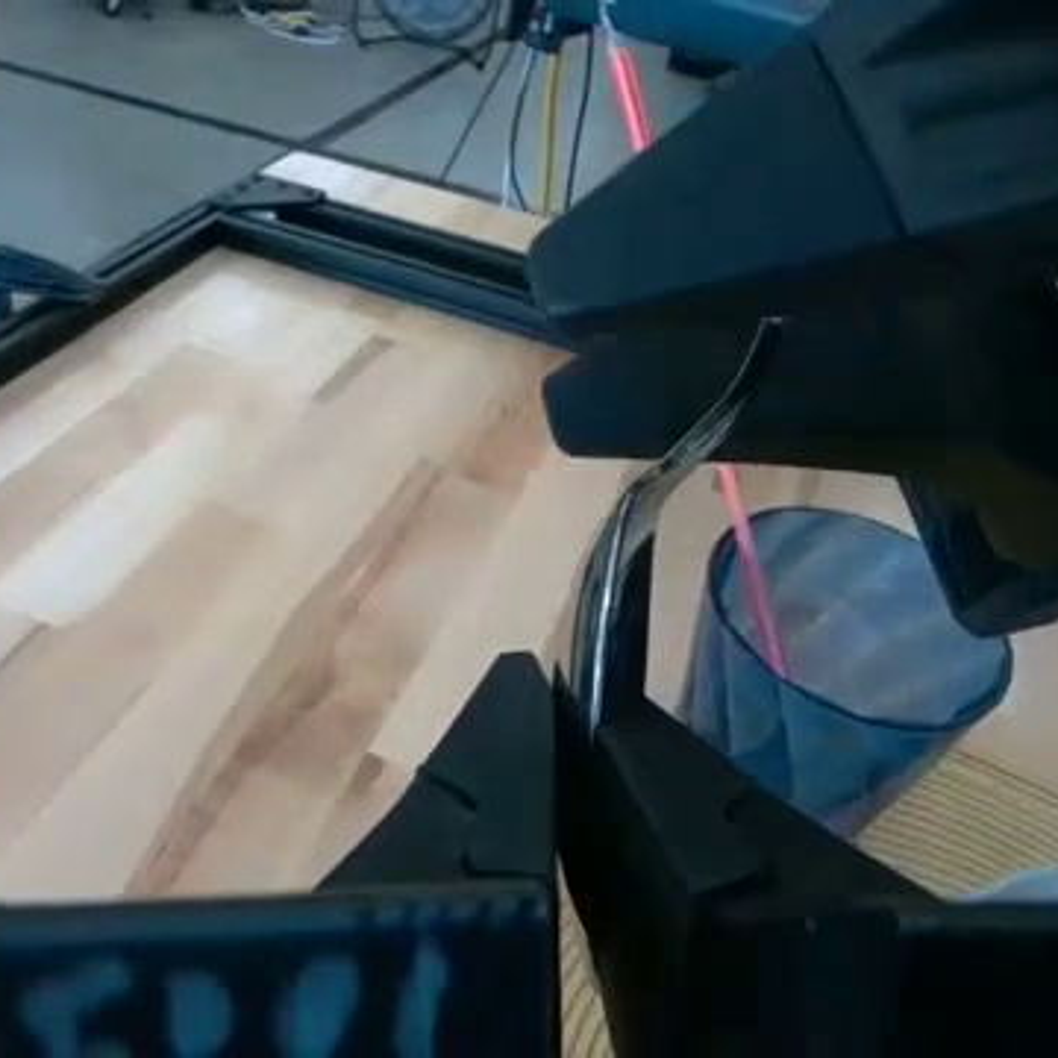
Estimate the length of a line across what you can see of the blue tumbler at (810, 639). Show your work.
True span ≈ 8.5 cm
Edges: (721, 542), (927, 768)
Span in pixels = √((927 − 721)² + (768 − 542)²) = 306 px
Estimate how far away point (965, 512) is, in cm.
18.1
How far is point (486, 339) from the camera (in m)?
0.59
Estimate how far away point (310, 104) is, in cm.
320.0
